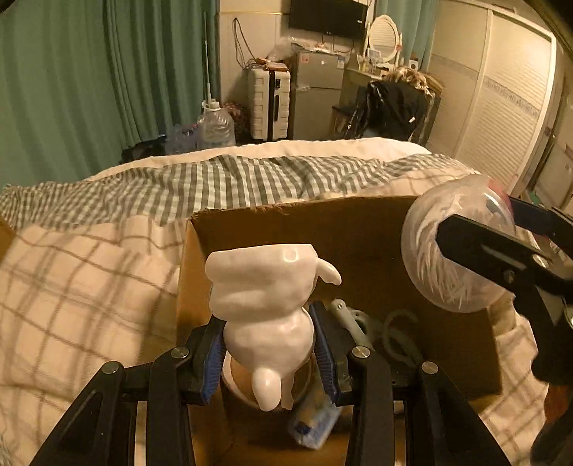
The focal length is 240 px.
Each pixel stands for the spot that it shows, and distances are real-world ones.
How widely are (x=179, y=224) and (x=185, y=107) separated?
2.011m

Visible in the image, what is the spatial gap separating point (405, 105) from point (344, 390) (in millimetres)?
1412

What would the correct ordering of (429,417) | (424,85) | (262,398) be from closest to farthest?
1. (429,417)
2. (262,398)
3. (424,85)

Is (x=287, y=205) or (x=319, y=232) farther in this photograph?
(x=319, y=232)

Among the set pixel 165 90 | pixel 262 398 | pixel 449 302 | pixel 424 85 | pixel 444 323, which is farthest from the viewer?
pixel 165 90

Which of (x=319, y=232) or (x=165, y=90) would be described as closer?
(x=319, y=232)

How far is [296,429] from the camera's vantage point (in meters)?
0.128

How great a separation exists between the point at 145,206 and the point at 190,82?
1.971 m

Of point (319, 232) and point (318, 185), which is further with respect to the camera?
point (318, 185)

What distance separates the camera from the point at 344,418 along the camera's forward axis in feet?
0.482

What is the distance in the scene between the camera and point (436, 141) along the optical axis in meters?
2.116

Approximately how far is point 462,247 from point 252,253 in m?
0.082

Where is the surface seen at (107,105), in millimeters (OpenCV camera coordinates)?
(-1361, -1037, 1270)

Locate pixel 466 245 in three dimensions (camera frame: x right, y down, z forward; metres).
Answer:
(0.071, 0.003, 0.074)

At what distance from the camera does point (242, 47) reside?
1522mm

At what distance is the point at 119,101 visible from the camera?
1.419m

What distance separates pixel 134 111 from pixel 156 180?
1960mm

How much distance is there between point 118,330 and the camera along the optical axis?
0.162 meters

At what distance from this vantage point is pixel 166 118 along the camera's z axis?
1769mm

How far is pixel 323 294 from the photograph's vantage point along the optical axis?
24.2 cm

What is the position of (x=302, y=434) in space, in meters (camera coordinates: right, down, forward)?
(0.015, 0.141, 0.124)

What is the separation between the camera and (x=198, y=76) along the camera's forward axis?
1626 millimetres

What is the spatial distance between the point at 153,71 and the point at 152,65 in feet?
0.203
